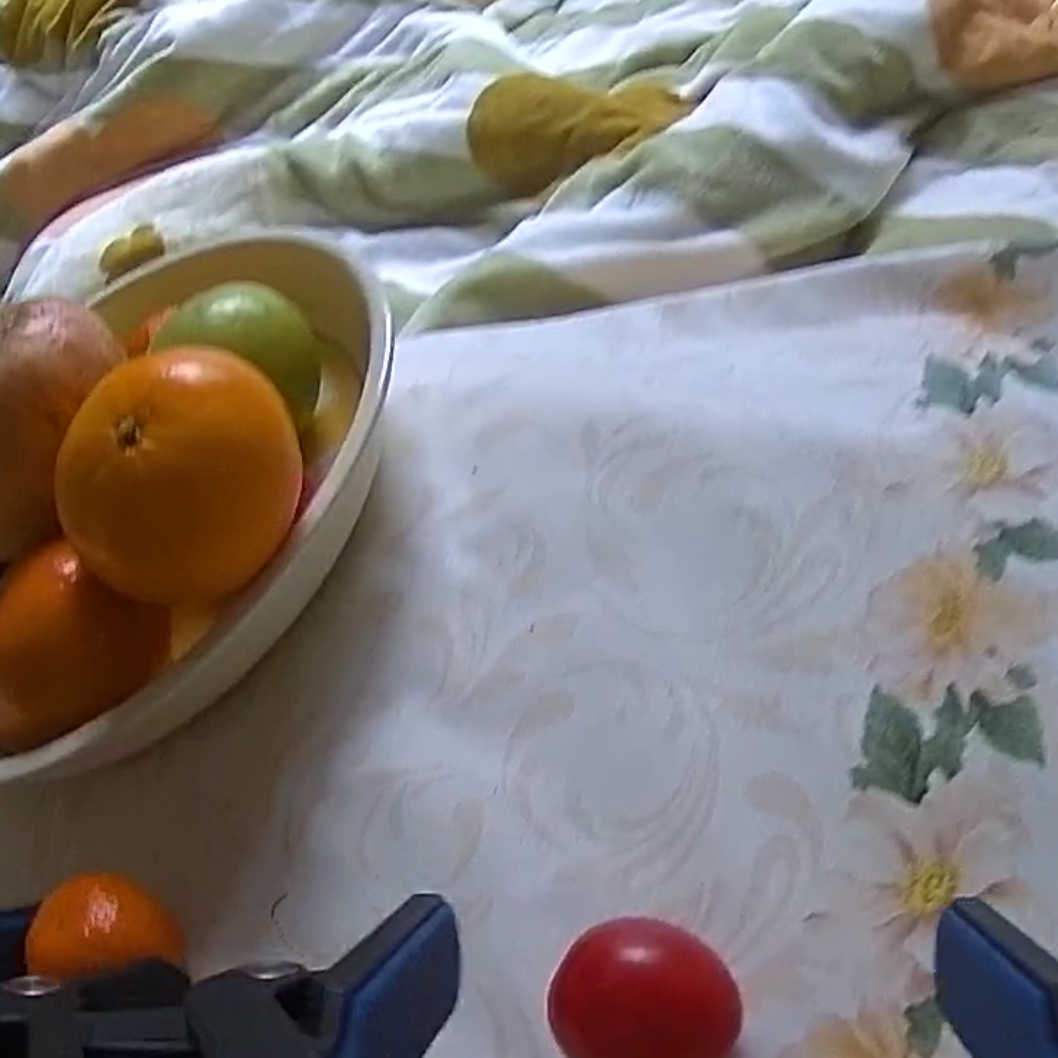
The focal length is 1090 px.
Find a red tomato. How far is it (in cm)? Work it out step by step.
Pixel: (643, 1006)
Endpoints: (557, 965), (732, 1053)
Size in the image = √((732 - 557)² + (1053 - 965)²) = 196 px
Actual size ≈ 3.3 cm
Distance = focal length × actual size / size in the image = 1090 × 3.3 / 196 = 18.4 cm
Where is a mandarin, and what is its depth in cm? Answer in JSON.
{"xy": [103, 926], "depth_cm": 19.3}
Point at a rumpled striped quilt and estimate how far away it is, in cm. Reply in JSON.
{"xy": [822, 60], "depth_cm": 56.9}
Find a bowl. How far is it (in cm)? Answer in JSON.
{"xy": [365, 408], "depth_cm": 24.3}
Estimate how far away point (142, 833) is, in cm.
23.7
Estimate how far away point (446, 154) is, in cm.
64.5
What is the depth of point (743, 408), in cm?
25.8
